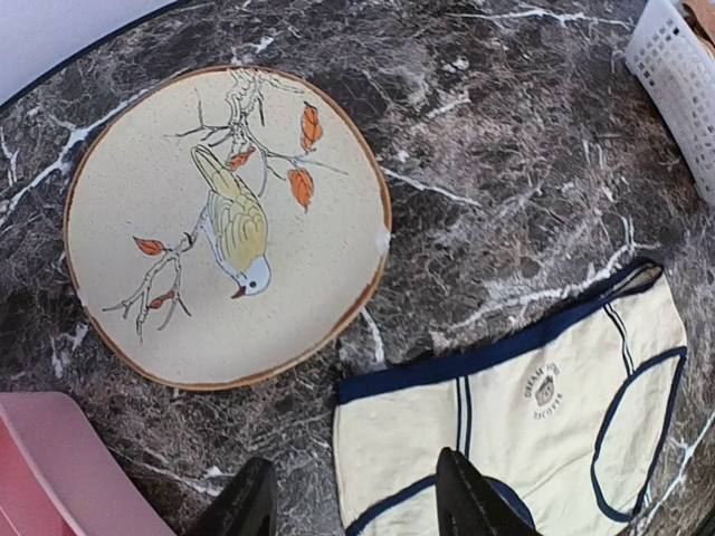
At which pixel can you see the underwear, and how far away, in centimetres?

(547,402), 23 centimeters

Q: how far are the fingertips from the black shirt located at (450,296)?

I can't tell, because I don't see any black shirt.

